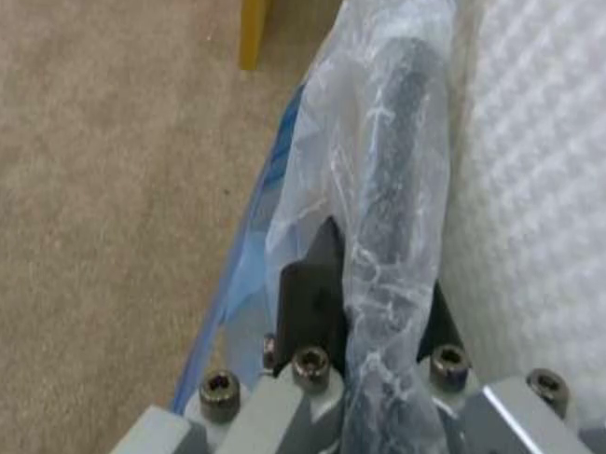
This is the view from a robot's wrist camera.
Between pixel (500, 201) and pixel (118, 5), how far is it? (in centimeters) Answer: around 73.7 centimeters
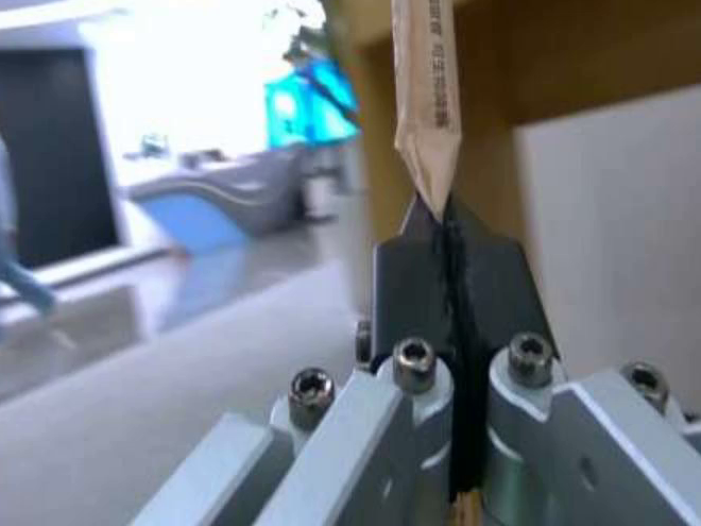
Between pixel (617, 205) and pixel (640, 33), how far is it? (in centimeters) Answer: around 32.3 centimeters
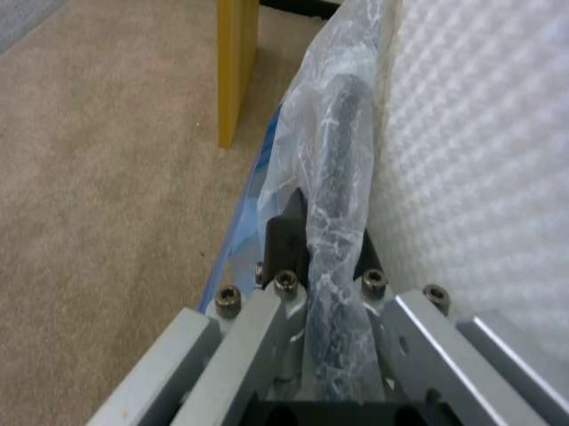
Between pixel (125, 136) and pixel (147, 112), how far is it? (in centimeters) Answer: around 7.2 centimeters
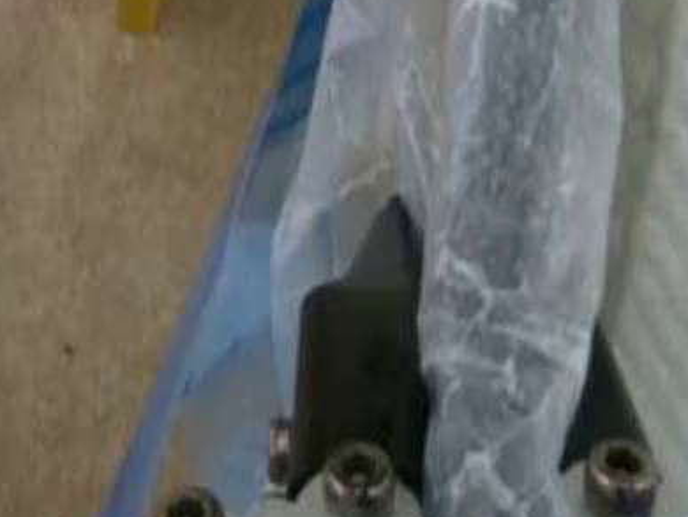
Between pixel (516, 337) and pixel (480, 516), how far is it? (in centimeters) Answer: around 1.7 centimeters
